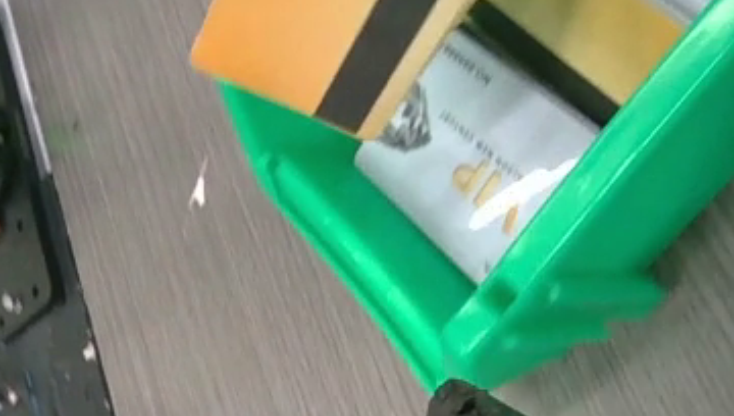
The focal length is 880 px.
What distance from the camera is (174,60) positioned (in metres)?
0.397

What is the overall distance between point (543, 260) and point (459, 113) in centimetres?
9.8

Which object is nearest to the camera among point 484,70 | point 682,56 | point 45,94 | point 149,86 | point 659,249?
point 682,56

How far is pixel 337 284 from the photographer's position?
1.073 ft

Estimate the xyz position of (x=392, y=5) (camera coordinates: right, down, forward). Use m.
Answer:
(0.005, -0.047, 0.216)

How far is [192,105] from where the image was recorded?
1.267 ft

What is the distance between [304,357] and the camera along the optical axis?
0.335 m

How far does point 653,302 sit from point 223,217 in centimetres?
18.2

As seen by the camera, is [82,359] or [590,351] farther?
[82,359]

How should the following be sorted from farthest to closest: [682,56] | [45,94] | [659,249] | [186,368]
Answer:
[45,94] → [186,368] → [659,249] → [682,56]

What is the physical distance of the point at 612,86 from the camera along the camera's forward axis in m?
0.248

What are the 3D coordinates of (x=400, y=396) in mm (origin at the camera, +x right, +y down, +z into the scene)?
(11, 65, 306)

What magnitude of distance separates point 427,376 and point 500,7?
0.109 metres

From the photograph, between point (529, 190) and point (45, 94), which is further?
point (45, 94)

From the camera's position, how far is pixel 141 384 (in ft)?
1.296

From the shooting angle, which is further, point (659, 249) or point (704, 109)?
point (659, 249)

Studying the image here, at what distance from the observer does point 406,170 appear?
291 millimetres

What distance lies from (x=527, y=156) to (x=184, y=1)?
19.7 cm

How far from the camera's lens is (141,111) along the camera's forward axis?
409mm

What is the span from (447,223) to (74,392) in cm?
24.3

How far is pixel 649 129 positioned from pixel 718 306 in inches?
3.43

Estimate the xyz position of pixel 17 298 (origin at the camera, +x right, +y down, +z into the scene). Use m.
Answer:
(-0.190, 0.049, 0.455)

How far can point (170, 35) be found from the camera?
39.9 centimetres
